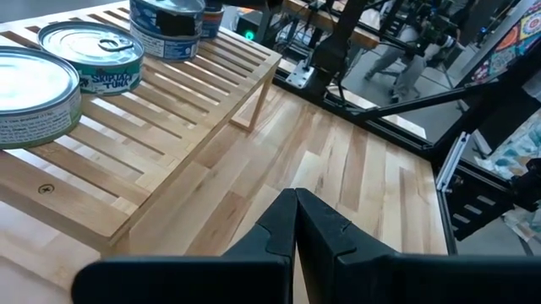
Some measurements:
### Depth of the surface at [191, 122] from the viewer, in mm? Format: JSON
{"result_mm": 276}

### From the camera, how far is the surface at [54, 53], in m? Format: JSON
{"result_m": 0.231}

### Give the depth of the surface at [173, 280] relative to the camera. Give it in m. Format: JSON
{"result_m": 0.034}

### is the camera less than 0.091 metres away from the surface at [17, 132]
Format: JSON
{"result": false}

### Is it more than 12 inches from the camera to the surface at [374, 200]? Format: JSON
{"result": true}

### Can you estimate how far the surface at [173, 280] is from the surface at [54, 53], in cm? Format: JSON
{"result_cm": 28.1}

